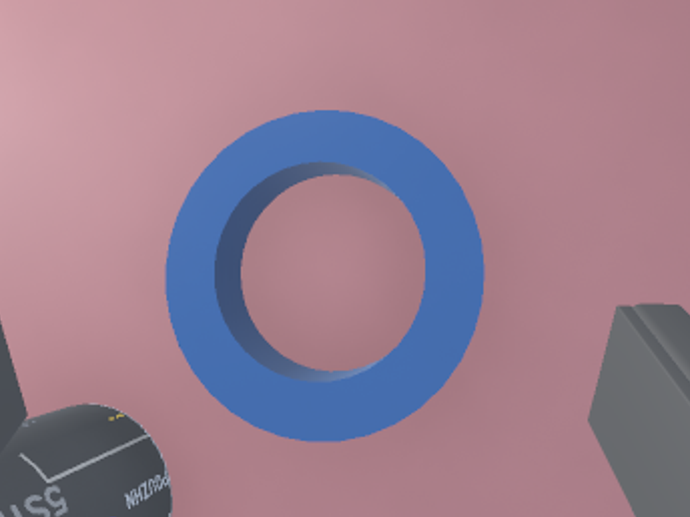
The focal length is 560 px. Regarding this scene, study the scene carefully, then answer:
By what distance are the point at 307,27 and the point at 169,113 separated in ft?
0.23

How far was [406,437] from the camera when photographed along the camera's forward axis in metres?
0.21

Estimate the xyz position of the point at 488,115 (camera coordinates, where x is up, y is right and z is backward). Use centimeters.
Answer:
(5.5, 5.5, -20.7)

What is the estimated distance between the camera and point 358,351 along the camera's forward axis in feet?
0.70

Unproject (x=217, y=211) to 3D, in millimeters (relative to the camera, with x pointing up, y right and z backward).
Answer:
(18, -46, -204)

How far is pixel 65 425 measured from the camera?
0.669 feet

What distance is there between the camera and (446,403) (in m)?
0.21

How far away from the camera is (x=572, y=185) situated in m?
0.20

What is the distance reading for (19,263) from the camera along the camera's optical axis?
25.0cm

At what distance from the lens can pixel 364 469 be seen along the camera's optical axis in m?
0.21

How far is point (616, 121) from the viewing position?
0.647ft

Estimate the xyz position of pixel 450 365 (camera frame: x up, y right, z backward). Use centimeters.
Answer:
(-3.4, 3.4, -18.4)

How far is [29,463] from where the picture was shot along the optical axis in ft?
0.58
